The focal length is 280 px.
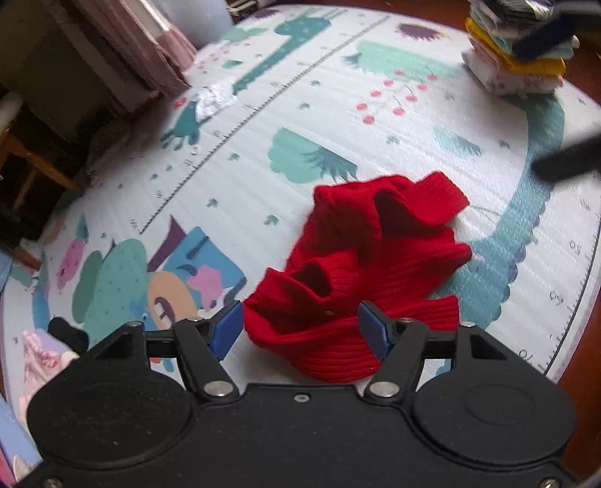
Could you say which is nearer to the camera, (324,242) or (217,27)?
(324,242)

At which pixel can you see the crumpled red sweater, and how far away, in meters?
[368,270], 0.316 meters

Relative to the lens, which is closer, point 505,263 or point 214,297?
point 505,263

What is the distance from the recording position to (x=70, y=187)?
0.737 m

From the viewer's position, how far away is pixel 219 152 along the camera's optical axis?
58.6 cm

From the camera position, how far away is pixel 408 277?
12.67 inches

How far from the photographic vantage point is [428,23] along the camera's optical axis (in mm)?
610

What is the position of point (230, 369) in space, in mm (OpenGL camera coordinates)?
(-110, -191, -386)

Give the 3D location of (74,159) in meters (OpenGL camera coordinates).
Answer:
(-0.980, 0.361, -0.866)

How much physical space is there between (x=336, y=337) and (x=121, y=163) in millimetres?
840

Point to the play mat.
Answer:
[338,124]

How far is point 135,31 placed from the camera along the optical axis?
1.388ft

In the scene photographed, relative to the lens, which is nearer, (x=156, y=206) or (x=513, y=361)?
(x=513, y=361)

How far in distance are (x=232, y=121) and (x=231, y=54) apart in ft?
1.421

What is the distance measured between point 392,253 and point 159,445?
1.033 feet

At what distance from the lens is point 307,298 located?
308mm

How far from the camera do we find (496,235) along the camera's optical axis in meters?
0.345

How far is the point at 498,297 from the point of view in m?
0.313

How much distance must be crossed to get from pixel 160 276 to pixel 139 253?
0.337 ft
